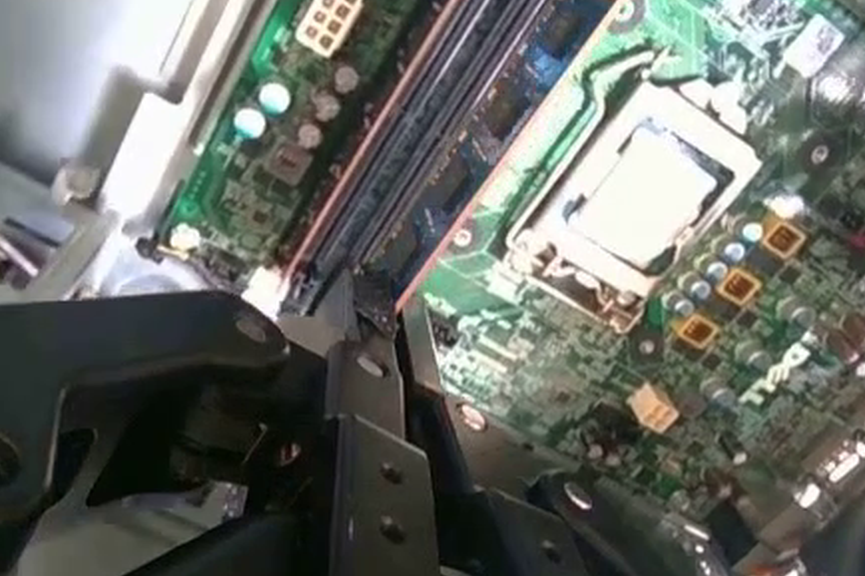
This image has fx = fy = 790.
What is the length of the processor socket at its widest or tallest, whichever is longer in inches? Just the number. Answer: 2.6
